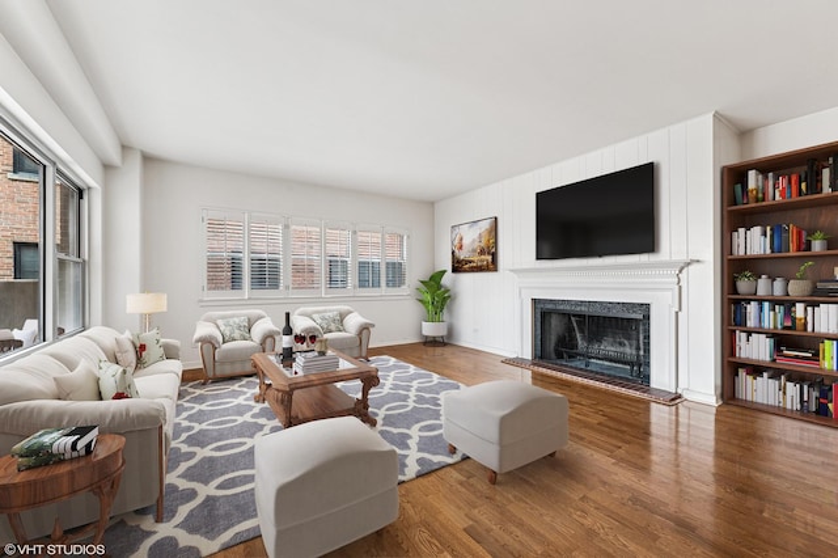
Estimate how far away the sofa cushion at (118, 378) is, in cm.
224.8
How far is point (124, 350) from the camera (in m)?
3.316
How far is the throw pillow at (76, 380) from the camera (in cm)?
214.8
